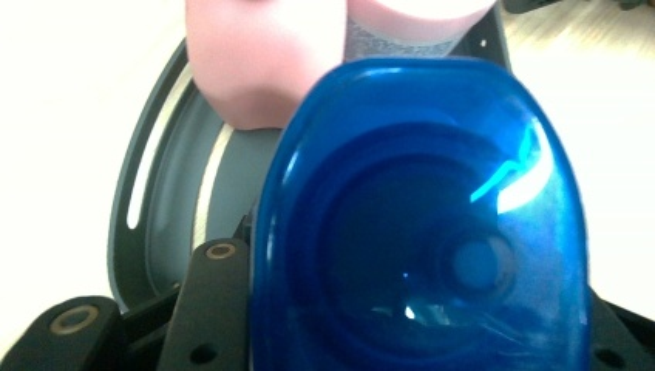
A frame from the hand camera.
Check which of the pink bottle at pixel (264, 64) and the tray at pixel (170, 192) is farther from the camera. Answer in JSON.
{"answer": "tray"}
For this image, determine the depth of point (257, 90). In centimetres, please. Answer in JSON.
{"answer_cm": 13.9}
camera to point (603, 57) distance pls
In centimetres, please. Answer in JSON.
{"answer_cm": 23.5}
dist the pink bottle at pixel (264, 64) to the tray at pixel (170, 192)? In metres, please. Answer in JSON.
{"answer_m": 0.117}
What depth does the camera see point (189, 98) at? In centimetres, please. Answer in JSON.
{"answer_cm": 20.6}
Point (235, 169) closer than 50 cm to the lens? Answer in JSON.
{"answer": true}
